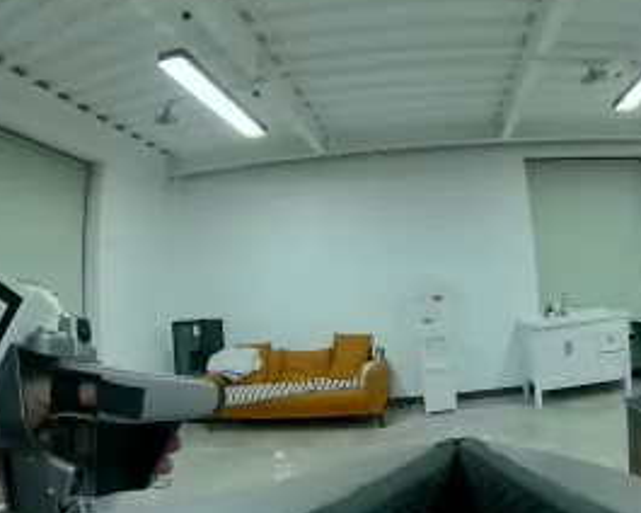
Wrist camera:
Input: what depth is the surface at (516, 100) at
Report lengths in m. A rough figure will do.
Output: 2.6m
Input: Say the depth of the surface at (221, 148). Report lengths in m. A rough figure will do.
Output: 4.4m
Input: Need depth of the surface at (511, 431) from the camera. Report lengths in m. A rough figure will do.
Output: 2.4m
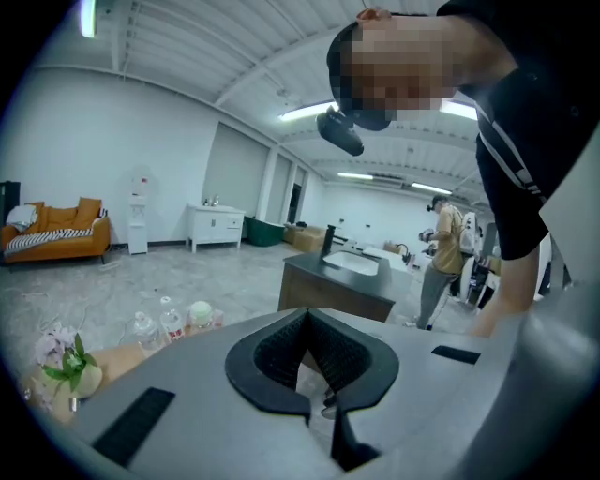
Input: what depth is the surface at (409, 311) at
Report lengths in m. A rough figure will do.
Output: 1.6m
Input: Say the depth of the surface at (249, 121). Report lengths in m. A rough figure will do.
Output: 2.5m
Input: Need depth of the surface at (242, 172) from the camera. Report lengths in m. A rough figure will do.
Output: 3.1m
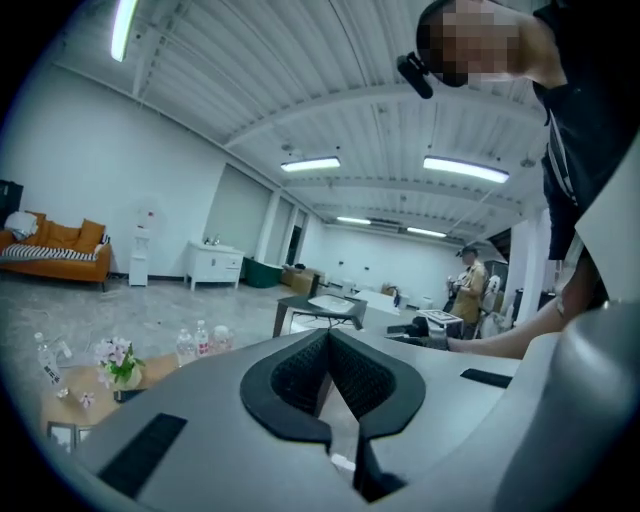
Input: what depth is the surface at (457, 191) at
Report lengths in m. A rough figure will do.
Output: 2.2m
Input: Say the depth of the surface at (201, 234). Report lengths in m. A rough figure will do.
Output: 2.5m
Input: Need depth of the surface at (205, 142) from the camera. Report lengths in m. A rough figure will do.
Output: 2.1m
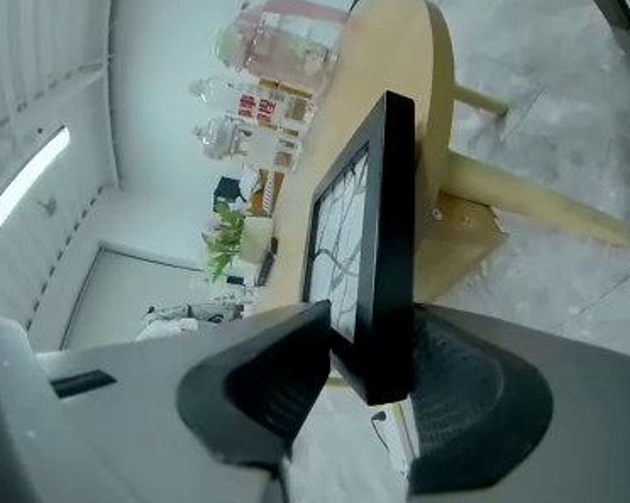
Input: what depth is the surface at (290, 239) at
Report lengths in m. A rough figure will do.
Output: 0.4m
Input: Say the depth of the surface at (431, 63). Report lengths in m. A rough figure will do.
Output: 0.1m
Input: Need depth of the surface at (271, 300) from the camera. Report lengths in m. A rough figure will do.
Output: 0.5m
